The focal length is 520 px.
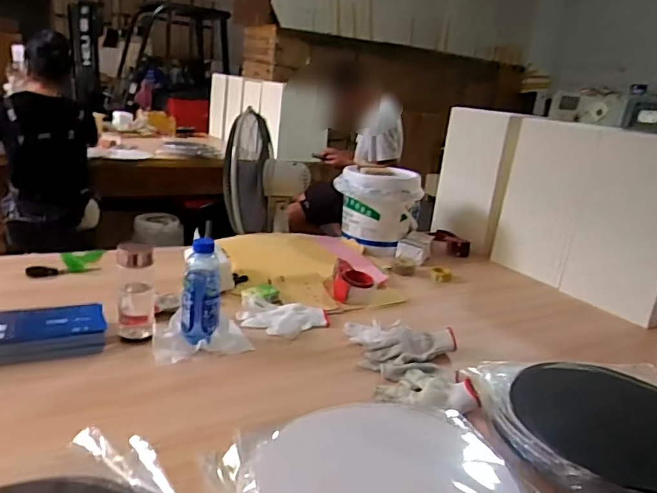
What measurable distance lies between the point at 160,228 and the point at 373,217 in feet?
5.018

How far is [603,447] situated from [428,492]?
50.2 centimetres

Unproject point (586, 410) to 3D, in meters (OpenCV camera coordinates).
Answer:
(0.470, 0.299, 0.936)

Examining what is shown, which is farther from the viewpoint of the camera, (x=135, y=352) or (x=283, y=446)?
(x=135, y=352)

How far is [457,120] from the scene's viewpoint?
189.5 cm

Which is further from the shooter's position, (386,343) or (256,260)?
(256,260)

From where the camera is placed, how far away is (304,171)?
5.641 ft

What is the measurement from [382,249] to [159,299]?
710mm

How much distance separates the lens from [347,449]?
2.076 feet

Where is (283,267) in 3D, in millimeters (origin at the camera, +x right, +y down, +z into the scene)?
(-117, 55, 1342)

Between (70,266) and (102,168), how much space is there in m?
1.362

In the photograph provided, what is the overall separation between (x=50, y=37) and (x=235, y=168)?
1.096m

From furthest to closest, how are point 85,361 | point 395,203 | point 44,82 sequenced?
point 44,82 → point 395,203 → point 85,361

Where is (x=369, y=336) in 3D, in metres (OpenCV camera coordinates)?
(0.086, 0.188, 1.078)

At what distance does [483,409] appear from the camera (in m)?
0.853

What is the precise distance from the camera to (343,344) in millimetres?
1041

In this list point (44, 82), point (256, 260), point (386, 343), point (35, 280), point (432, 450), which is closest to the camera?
point (432, 450)

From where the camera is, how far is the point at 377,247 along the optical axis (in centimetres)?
158.0

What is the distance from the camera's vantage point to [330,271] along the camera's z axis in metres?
1.344

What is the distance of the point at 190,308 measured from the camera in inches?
37.53

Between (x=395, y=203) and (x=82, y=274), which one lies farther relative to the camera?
(x=395, y=203)

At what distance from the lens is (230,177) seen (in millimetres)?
1599

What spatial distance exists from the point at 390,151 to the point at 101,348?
84.42 inches
